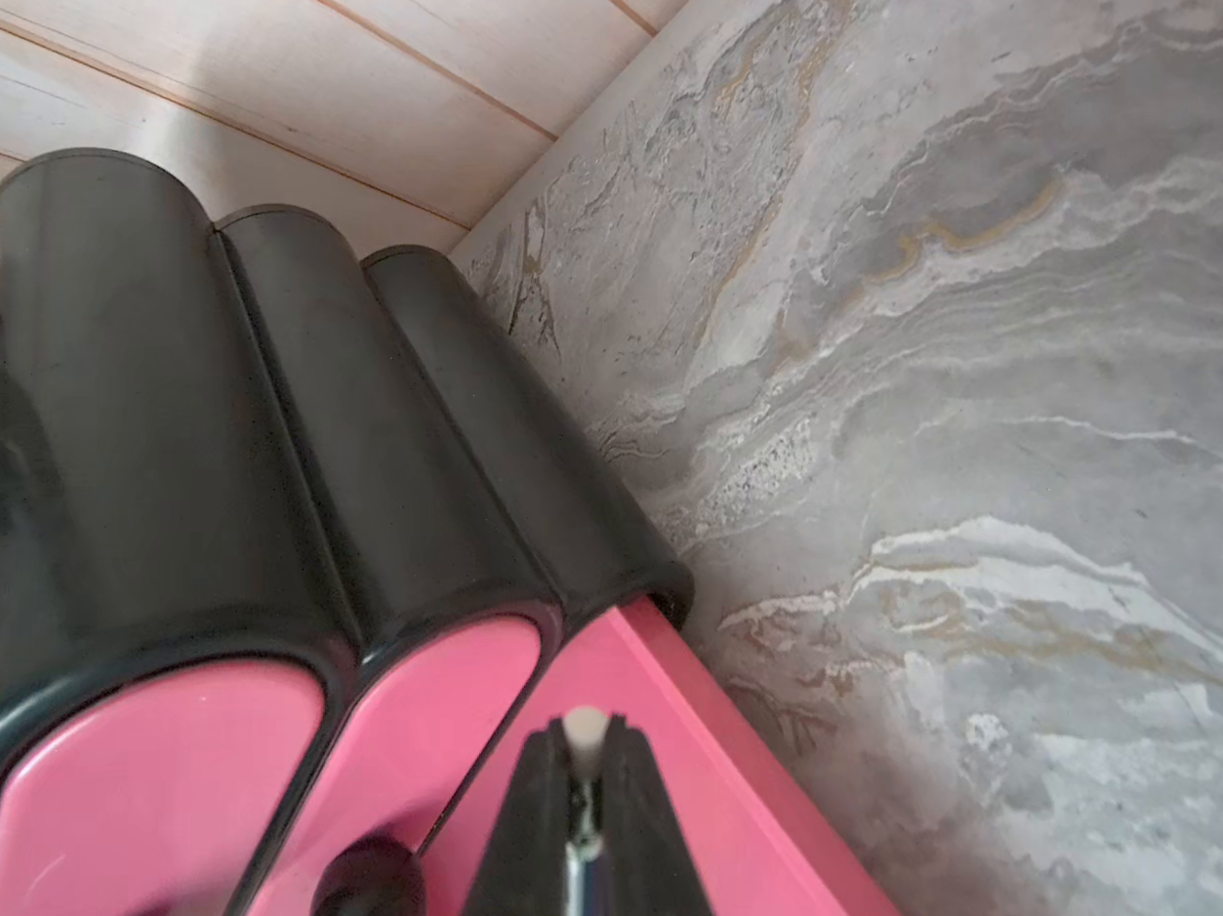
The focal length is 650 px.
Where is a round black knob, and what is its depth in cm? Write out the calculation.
Position in the image: (370, 893)
Edge pixels: (311, 910), (424, 910)
Size in pixels = 424 - 311 = 113 px
Actual size ≈ 2.9 cm
Depth = focal length × actual size / size in pixels = 650 × 2.9 / 113 = 16.7 cm
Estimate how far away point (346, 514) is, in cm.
16.2
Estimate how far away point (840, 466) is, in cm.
19.5
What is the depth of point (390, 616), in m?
0.142
